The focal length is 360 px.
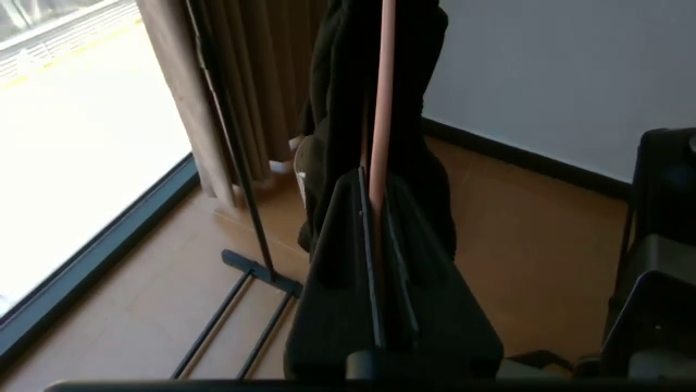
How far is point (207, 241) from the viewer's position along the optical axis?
4.086ft

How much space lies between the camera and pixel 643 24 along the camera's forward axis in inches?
39.75

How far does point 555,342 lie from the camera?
1.04m

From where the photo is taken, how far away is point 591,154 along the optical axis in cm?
132.7

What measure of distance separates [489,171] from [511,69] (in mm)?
416

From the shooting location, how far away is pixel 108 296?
110.2 cm

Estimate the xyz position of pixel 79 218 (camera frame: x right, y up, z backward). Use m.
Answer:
(-0.850, -0.070, -1.120)

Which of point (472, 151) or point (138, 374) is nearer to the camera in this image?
point (138, 374)

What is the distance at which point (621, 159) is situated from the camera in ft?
4.22

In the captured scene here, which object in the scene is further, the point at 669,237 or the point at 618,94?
the point at 618,94

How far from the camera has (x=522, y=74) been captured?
126.3 cm

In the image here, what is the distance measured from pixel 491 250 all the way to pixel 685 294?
914 mm

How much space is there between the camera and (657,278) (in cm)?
35.0

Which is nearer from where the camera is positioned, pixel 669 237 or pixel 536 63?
pixel 669 237

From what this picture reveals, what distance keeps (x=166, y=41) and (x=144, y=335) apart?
82.0 cm

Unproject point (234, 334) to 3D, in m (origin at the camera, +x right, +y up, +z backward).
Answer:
(-0.329, -0.411, -1.043)

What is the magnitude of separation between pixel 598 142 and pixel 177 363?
62.21 inches

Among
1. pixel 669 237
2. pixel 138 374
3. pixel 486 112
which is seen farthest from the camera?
pixel 486 112

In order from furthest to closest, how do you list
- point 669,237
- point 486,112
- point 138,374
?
point 486,112
point 138,374
point 669,237

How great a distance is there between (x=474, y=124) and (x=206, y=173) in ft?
3.58

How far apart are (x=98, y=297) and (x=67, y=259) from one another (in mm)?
157

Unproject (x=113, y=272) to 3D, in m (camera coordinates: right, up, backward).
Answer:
(-0.764, -0.252, -1.154)

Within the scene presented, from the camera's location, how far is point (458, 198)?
4.584 ft
